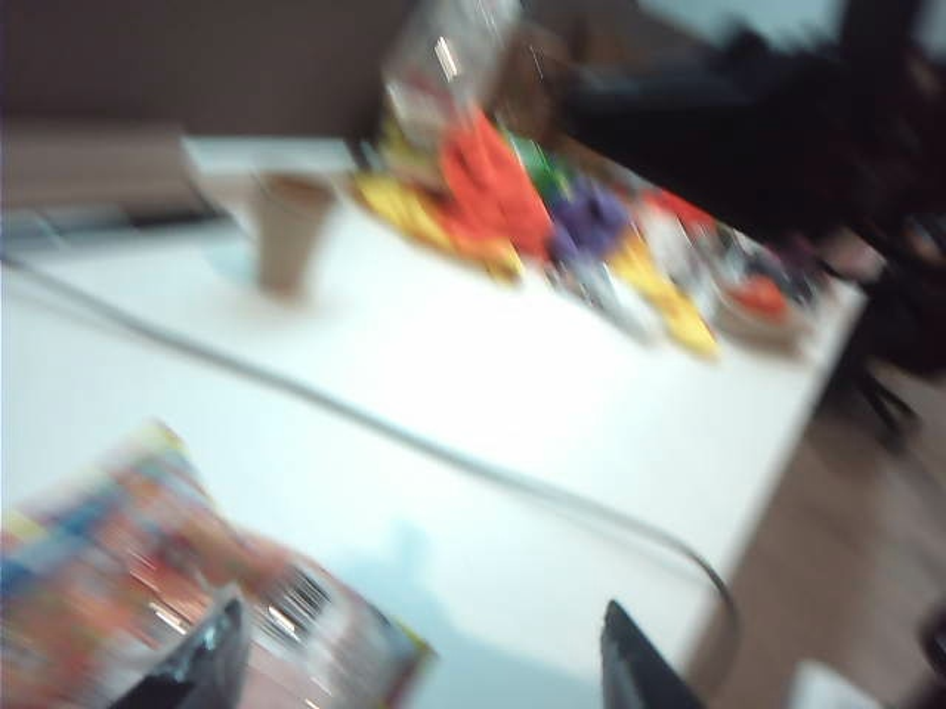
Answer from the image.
Operator: Checking alignment with the bag seen at (135, 562): does the arm go left or right?
Robot: Left
Operator: Robot self-check: advance 60 mm in gripper direction; still short of the bag seen at (135, 562)? Answer yes or no.
Robot: Yes
